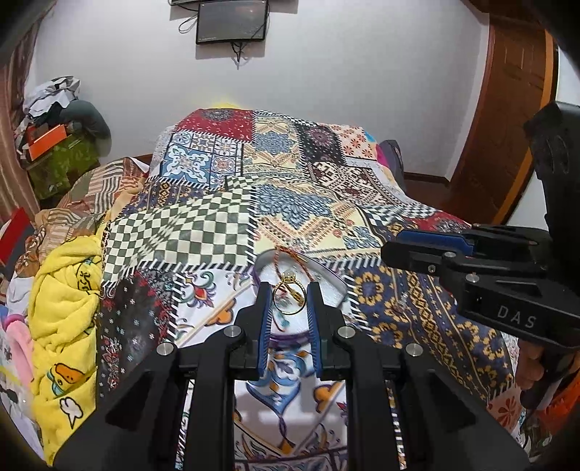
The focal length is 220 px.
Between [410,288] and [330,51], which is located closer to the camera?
[410,288]

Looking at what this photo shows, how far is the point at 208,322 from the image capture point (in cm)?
20.1

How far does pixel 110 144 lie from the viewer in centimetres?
111.1

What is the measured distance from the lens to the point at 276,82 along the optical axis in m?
1.146

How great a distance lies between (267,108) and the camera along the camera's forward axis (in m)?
1.261

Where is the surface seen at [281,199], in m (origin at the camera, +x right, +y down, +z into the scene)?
(-0.014, -0.052, 0.333)

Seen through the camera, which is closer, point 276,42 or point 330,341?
point 330,341

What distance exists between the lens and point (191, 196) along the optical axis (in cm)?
45.3

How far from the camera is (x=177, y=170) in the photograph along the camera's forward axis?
0.450m

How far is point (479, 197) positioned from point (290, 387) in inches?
85.18

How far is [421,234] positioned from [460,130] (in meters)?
2.282

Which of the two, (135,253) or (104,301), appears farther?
(135,253)

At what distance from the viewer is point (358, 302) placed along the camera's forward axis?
24.5cm

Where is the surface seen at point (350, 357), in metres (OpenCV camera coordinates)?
(0.021, 0.043, 0.067)

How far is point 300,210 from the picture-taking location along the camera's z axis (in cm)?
31.3

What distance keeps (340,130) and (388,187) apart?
0.305 m

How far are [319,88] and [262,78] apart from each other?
1.217 feet

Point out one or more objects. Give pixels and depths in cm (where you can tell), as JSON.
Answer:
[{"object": "rumpled yellow fleece blanket", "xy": [62, 290]}, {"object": "patchwork-printed bed cover", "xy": [203, 236], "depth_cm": 26.2}, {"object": "pale round stone", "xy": [289, 277], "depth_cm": 23.4}, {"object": "small shiny oval dish", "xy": [326, 275], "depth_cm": 23.1}]
